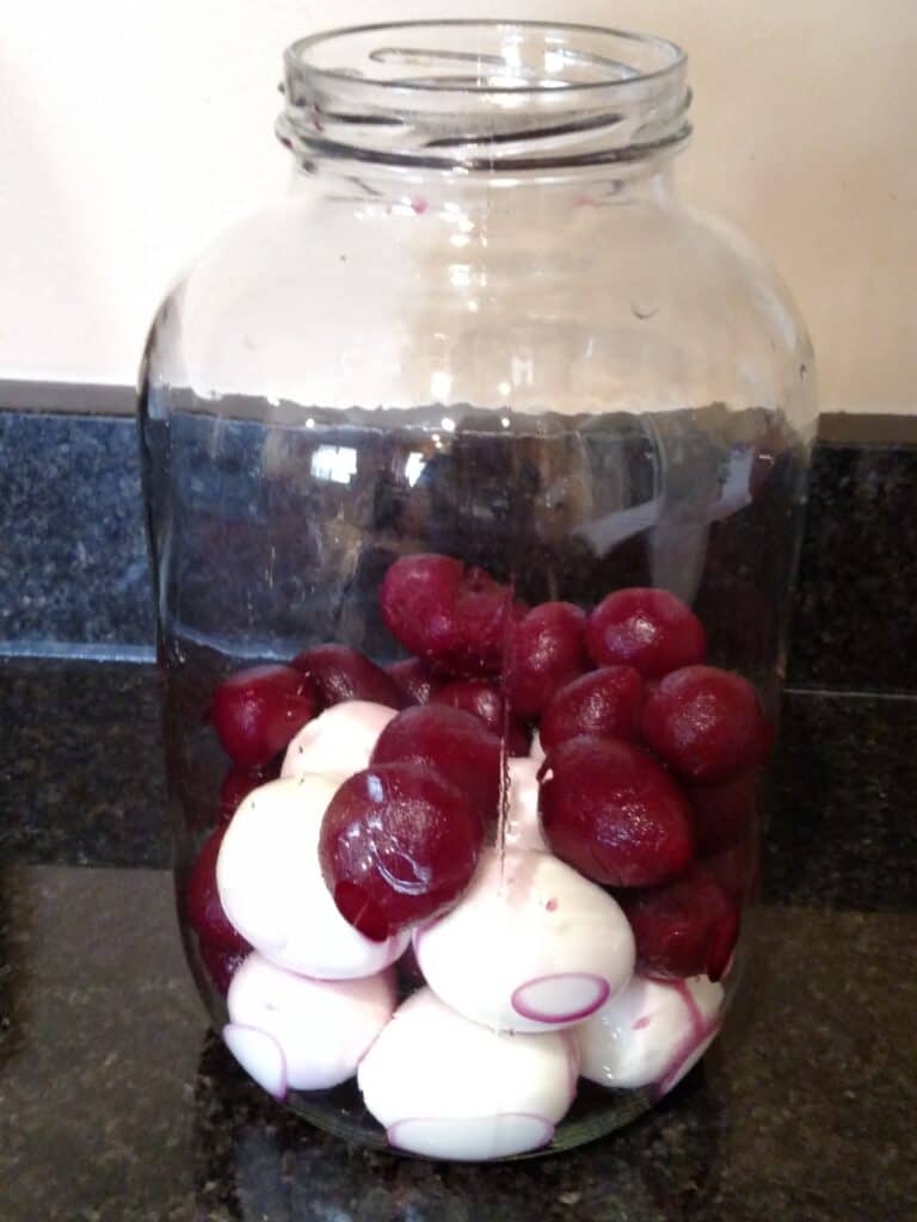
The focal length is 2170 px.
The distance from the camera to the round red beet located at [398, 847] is 47 centimetres.
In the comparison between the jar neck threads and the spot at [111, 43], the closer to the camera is the jar neck threads.
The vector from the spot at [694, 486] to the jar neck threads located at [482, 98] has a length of 13 centimetres.
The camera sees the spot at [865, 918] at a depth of 63 centimetres.
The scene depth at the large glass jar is 54 centimetres.
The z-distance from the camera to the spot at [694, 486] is 57 centimetres.
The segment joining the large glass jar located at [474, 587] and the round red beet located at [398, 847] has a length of 10 centimetres.
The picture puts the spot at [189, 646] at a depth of 59 centimetres.
